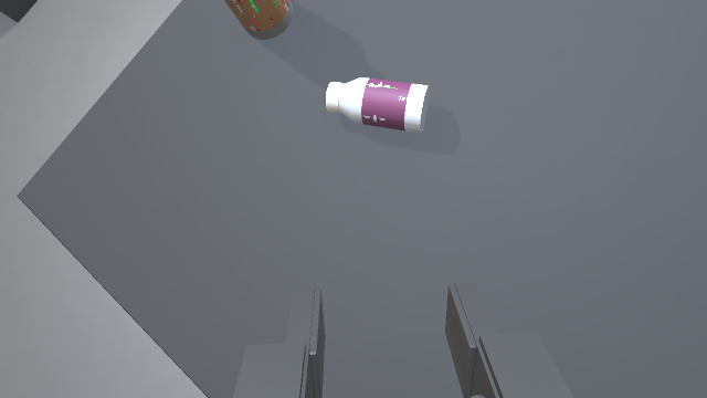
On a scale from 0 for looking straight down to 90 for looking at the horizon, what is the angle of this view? 17 deg
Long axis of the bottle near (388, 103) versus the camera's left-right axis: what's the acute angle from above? 13 deg
